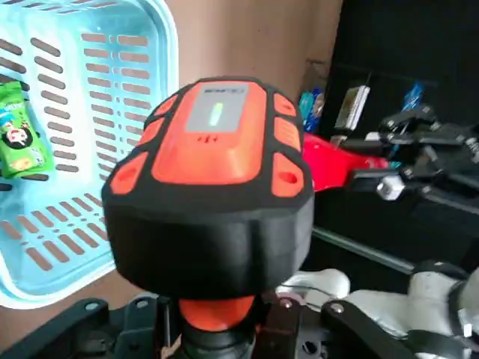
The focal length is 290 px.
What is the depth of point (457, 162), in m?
0.28
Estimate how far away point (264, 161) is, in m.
0.08
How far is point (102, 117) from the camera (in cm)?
42.8
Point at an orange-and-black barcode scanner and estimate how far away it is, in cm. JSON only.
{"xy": [208, 201], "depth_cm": 7.2}
